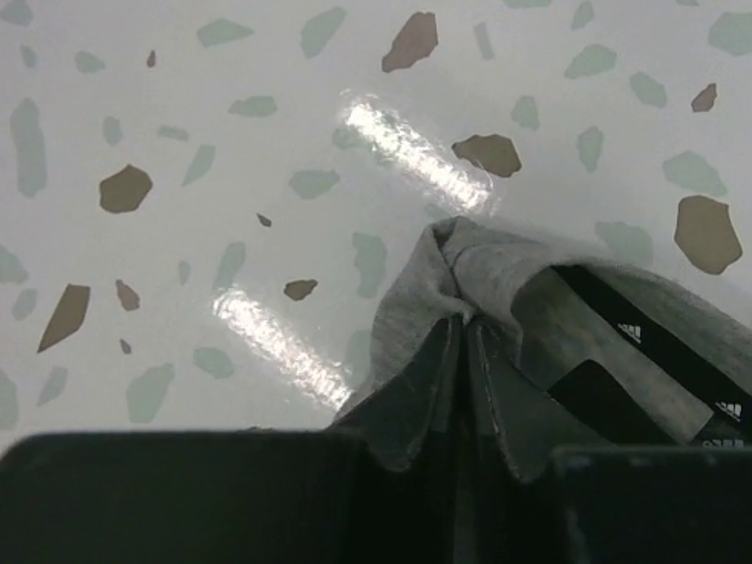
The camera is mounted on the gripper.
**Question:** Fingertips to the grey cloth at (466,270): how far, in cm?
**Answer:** 1.8 cm

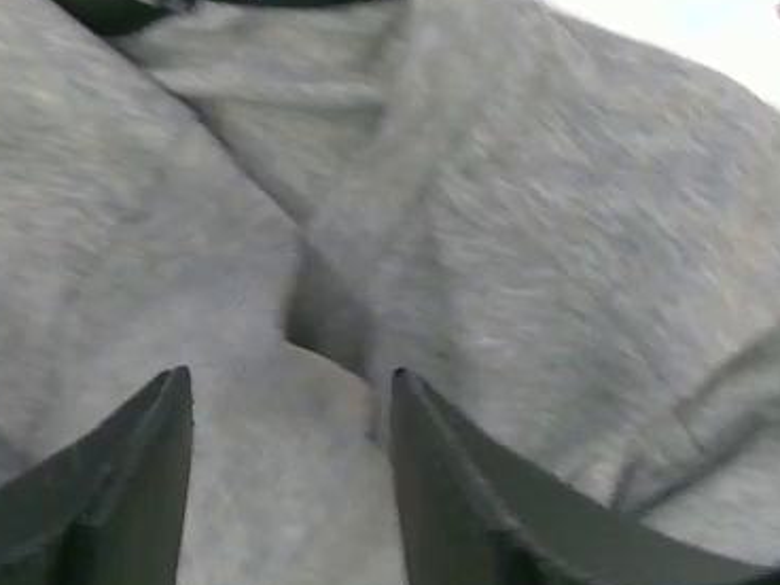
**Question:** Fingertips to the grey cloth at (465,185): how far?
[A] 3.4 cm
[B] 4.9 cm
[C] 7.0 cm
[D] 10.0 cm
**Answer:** C

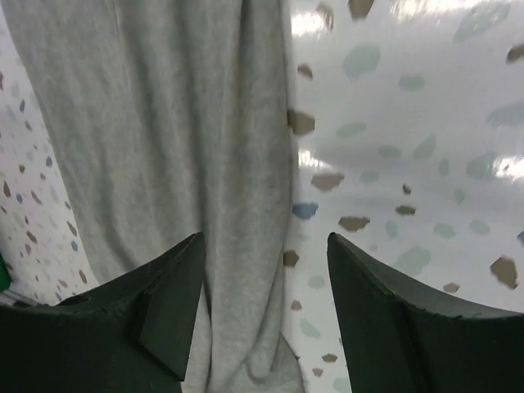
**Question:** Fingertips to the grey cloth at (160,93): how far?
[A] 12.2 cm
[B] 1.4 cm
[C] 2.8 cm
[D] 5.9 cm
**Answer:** A

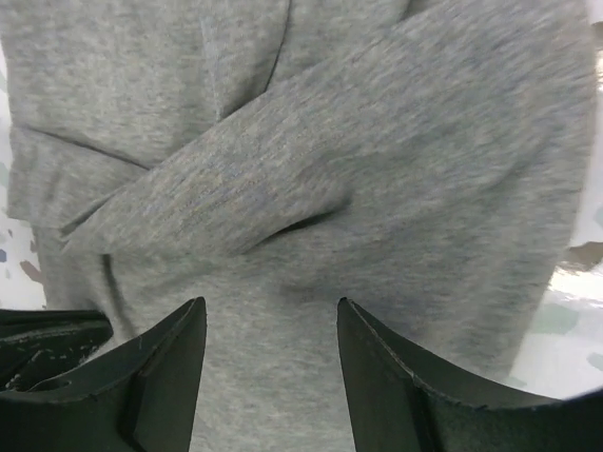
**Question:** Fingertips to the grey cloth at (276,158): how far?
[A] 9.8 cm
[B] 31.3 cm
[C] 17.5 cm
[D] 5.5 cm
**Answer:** D

